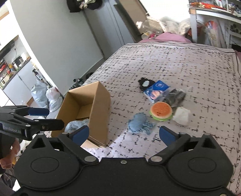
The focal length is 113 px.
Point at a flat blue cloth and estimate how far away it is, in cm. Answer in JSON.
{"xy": [140, 123], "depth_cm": 29.1}
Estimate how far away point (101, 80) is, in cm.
53.7
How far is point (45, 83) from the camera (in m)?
1.305
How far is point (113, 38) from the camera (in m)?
1.406
